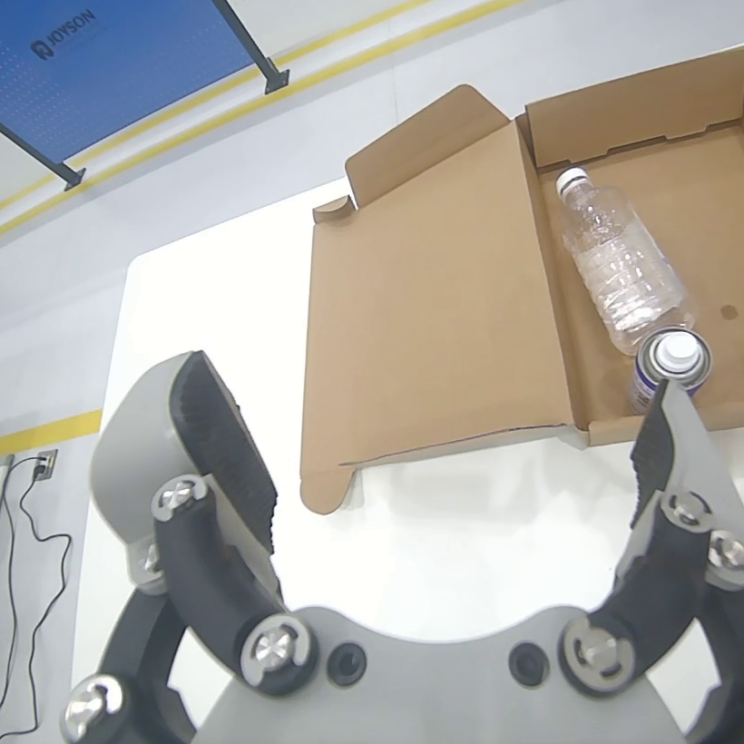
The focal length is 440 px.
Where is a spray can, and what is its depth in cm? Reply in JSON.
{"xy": [670, 353], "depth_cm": 26.1}
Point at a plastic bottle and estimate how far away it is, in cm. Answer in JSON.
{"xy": [638, 293], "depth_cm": 33.5}
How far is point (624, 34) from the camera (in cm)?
158.1
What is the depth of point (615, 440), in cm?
33.4
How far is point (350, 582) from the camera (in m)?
0.38
